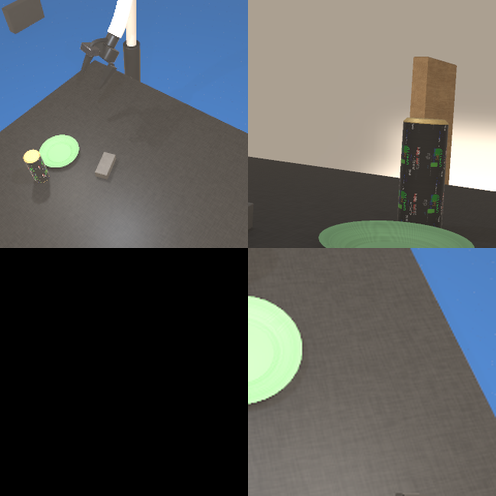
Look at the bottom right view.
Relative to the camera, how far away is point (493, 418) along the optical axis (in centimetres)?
42.6

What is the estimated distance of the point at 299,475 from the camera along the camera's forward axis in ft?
1.044

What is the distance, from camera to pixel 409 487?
35.2cm

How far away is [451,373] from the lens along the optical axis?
0.441 m

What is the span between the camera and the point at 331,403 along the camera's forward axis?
37.0 centimetres
